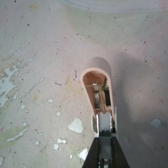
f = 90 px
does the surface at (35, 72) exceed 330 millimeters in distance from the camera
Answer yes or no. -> no
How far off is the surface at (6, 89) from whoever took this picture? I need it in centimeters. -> 19.3 centimeters
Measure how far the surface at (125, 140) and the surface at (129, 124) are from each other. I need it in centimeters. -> 1.7 centimeters
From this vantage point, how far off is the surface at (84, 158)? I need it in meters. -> 0.117 meters
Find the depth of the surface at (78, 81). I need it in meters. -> 0.144 meters
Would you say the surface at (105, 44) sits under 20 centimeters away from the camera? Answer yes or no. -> yes
